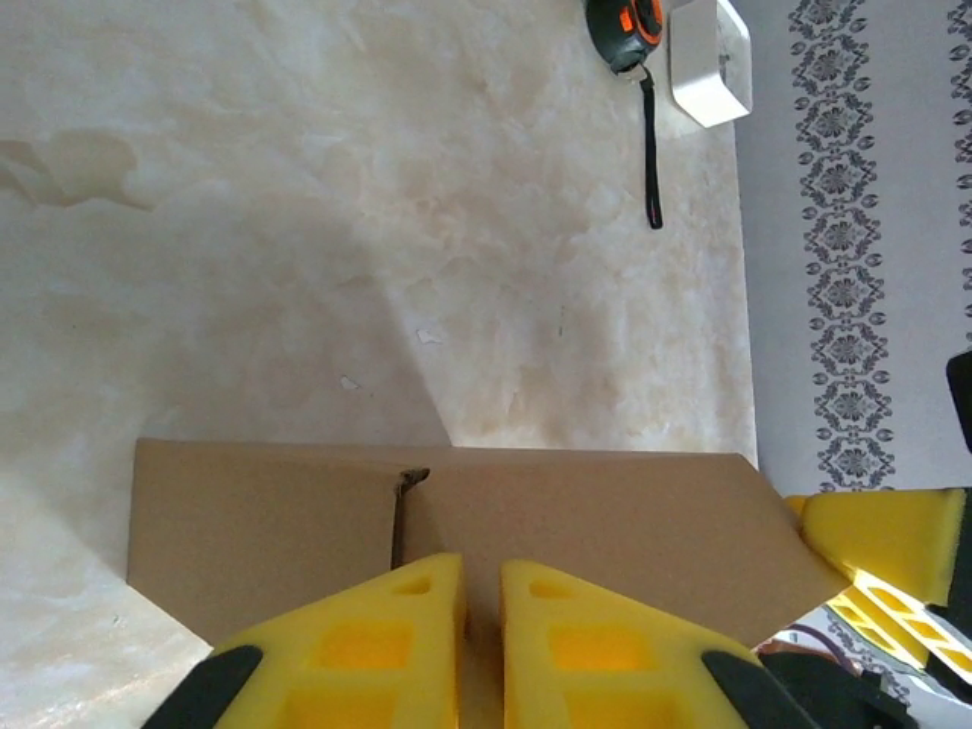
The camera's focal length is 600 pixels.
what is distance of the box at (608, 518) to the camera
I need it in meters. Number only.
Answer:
0.135
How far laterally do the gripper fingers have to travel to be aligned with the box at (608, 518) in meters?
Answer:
0.029 to the right
